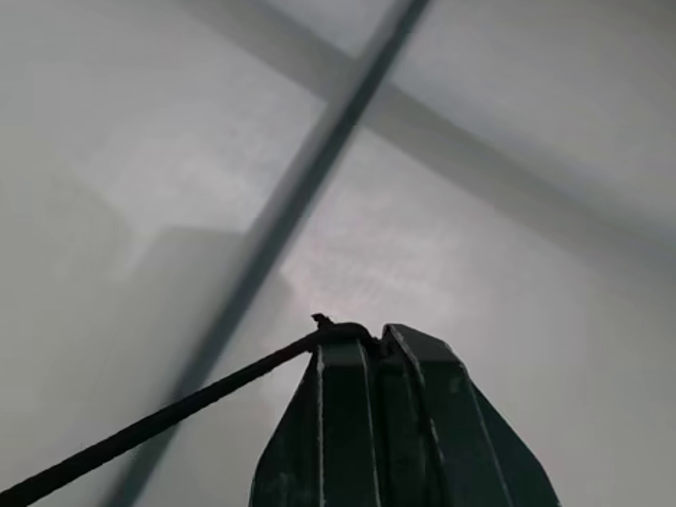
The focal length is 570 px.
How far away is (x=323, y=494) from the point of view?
0.061m

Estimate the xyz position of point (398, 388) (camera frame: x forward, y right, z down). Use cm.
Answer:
(7.8, 0.8, 1.8)

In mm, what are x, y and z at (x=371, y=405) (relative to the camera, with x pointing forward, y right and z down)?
(74, 4, 20)

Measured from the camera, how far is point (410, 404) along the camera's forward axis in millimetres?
75

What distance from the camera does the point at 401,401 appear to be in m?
0.076

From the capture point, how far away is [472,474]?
0.208ft

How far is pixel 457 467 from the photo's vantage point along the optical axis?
0.064 metres

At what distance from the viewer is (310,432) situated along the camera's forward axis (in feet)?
0.233

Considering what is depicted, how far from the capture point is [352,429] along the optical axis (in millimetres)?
69

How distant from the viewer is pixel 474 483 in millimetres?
62

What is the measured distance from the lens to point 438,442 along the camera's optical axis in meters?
0.067

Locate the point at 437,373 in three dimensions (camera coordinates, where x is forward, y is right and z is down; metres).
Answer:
(0.076, 0.013, 0.016)
